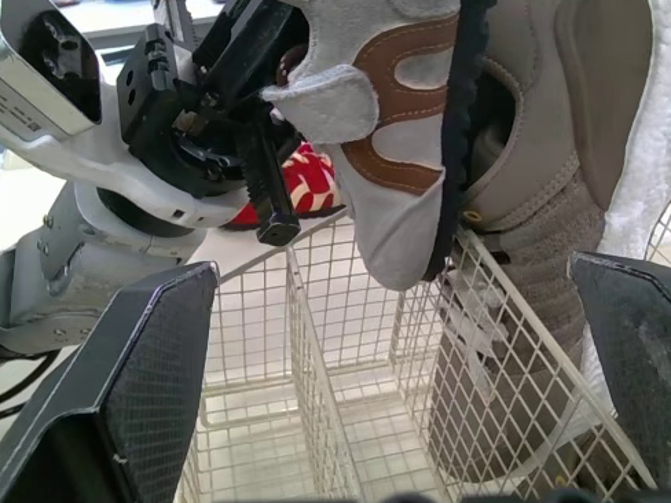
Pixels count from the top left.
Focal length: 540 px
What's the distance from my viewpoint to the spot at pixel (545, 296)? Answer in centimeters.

20.8 cm

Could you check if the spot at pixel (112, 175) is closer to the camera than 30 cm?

Yes

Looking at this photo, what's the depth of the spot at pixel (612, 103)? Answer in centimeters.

17.2 cm

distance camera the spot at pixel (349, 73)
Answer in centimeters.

13.4 cm

